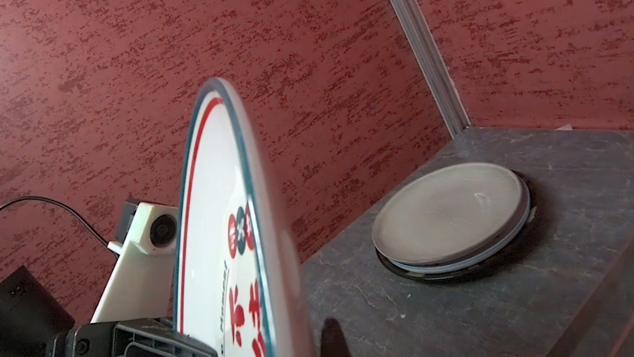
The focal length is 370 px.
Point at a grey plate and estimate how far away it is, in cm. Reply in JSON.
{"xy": [448, 221], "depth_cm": 50.5}
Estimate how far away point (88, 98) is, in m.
0.595
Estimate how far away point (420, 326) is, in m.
0.413
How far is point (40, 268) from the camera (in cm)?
58.1
